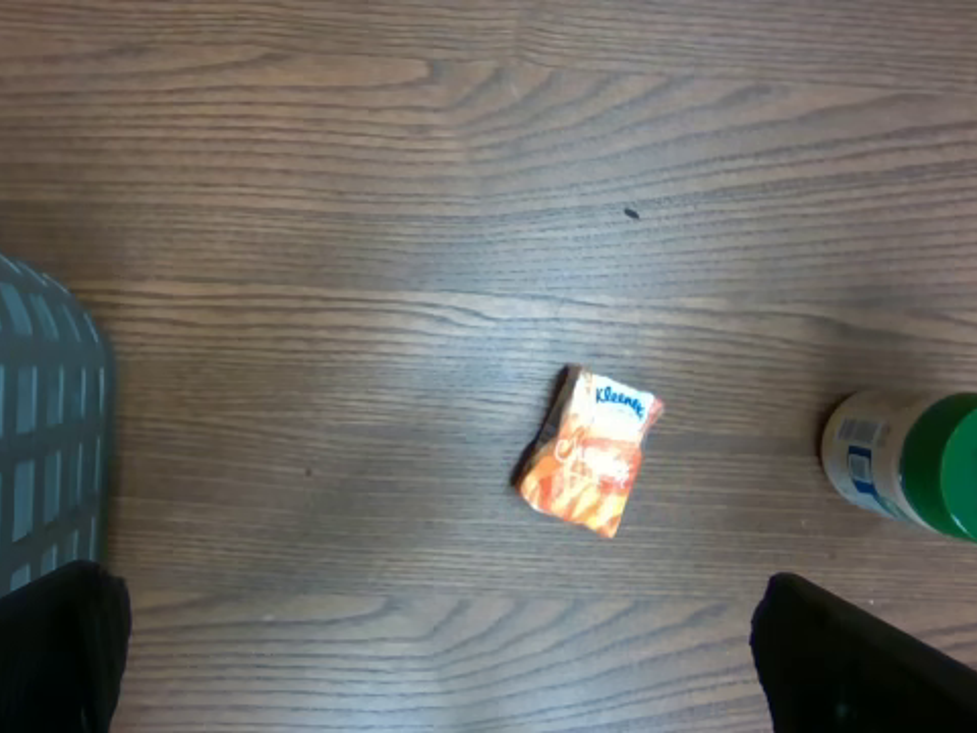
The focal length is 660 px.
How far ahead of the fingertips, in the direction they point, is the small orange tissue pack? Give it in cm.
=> 20.1
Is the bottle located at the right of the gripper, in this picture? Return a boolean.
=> True
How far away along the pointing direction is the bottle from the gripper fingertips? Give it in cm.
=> 16.1
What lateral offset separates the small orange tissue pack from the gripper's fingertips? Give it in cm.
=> 7.3 right
